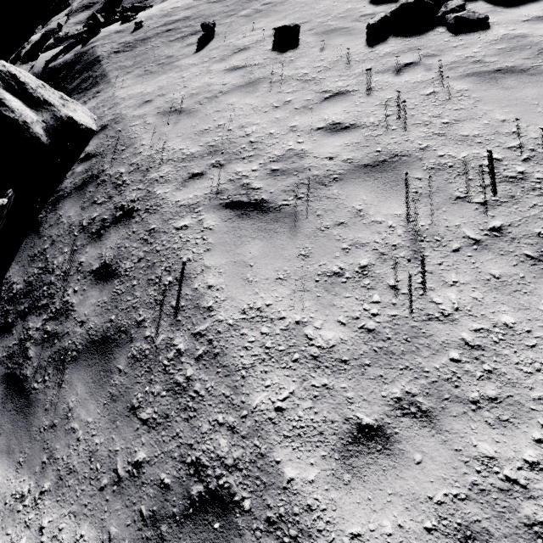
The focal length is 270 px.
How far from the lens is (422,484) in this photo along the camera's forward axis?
183 cm

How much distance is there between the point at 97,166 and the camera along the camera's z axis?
592 cm

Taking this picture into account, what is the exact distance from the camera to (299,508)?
191 centimetres

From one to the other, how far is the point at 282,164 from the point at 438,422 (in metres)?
3.53

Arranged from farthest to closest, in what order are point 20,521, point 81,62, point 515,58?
point 81,62 > point 515,58 > point 20,521

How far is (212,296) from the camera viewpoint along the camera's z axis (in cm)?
299

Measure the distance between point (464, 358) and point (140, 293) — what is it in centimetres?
351

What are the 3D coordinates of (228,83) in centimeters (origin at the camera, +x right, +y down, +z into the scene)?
(-98, -432, 623)

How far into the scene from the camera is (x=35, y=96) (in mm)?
6242

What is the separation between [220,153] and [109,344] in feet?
11.0

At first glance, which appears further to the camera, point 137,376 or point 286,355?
point 137,376

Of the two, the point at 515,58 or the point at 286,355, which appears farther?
the point at 515,58

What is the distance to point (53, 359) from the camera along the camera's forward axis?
3715 mm

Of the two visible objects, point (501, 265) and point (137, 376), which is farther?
point (137, 376)

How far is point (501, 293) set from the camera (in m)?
2.40

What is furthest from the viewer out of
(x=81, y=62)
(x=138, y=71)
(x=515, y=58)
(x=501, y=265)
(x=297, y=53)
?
(x=81, y=62)

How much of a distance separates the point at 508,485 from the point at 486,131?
3795mm

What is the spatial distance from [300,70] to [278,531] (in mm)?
7149

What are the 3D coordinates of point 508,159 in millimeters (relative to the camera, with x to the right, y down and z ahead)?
(2753, -1295, 3152)

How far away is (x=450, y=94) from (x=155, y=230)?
4777mm

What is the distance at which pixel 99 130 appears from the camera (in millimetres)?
6977

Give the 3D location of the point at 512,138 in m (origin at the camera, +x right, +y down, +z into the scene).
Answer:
(2.93, -1.62, 3.31)

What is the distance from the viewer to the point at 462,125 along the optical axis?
3.59 metres
